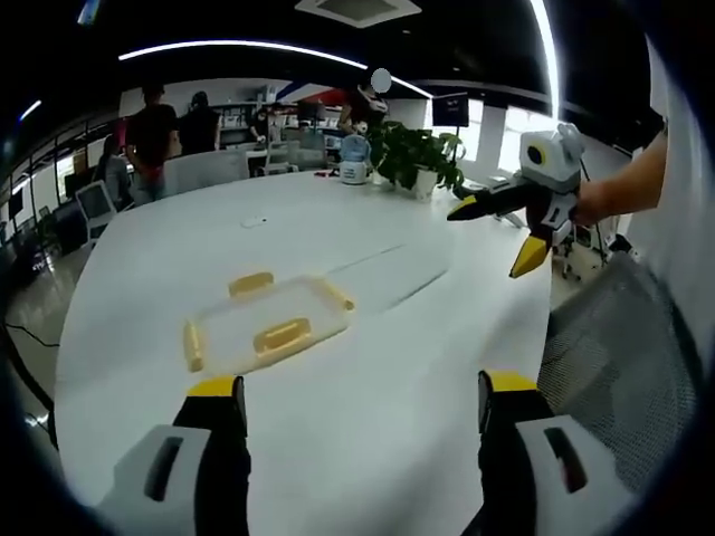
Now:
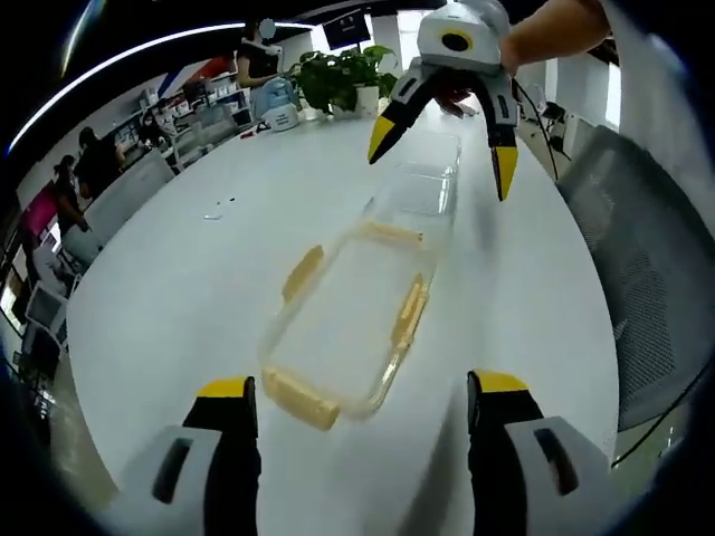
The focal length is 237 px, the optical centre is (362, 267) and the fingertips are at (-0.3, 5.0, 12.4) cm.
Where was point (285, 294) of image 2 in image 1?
[231, 290]
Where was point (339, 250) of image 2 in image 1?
[287, 287]
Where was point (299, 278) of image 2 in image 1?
[246, 287]
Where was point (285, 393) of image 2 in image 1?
[189, 343]
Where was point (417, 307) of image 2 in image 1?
[292, 341]
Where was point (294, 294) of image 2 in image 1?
[238, 293]
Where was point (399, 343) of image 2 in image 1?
[260, 353]
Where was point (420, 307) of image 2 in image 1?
[296, 344]
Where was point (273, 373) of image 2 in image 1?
[191, 329]
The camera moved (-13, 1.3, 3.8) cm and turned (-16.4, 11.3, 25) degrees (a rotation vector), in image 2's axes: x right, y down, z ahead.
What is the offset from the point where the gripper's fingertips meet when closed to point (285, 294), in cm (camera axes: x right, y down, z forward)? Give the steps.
Same point in image 1: (231, 290)
Lens distortion: too large to triangulate
Depth by eye ≈ 18.8 cm
Right of the camera ≈ -6.3 cm
Down from the camera ≈ 2.2 cm
From the fingertips = (right, down, depth) − fingertips = (-6.3, 2.2, 18.8) − (-0.3, 5.0, 12.4) = (-6.0, -2.8, 6.4) cm
Between the fingers? no
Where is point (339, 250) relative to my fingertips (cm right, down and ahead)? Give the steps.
Same point in image 1: (287, 287)
Lens distortion: small
Corrected for the turn = (287, 287) rotated by (16.4, -11.3, -25) degrees = (235, 263)
Shift in x = 235 − 339 = -104 px
Pixels from centre = 235 − 362 = -127 px
Depth = (focal length × move right − pixels from centre × move ahead) / shift = (237 × (-13) − (-127) × 3.8) / (-104) = (-3081 − (-482.6)) / (-104) = -2598.4 / (-104) = 25.0 cm
Right of the camera = (x − centre x) × depth / focal length = (339 − 362) × 25.0 / 237 = -2.4 cm
Down from the camera = (y − centre y) × depth / focal length = (250 − 267) × 25.0 / 237 = -1.8 cm
From the fingertips = (right, down, depth) − fingertips = (-2.4, -1.8, 25.0) − (-0.3, 5.0, 12.4) = (-2.1, -6.8, 12.6) cm
Between the fingers? no
